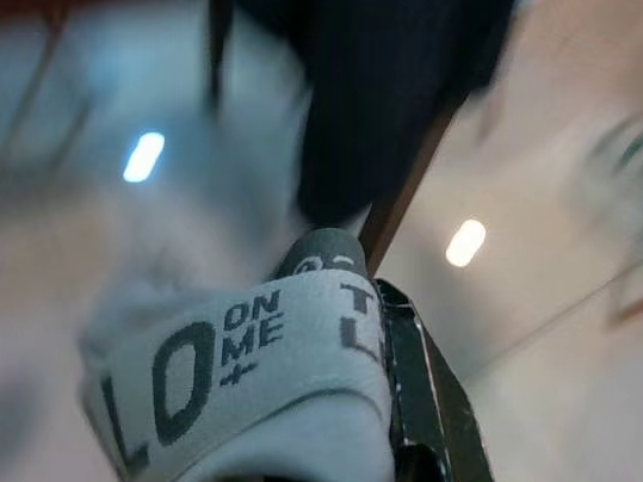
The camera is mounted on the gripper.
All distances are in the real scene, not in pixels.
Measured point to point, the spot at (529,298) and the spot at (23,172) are 97.5 cm apart.
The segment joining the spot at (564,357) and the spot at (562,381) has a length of 4.4 cm.
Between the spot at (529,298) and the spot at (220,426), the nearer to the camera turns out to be the spot at (220,426).
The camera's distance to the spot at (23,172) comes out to 90.2 cm.
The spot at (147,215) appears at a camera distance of 89.3 cm.
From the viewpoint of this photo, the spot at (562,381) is 84.2 cm away.
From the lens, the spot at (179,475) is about 6.7 cm away.
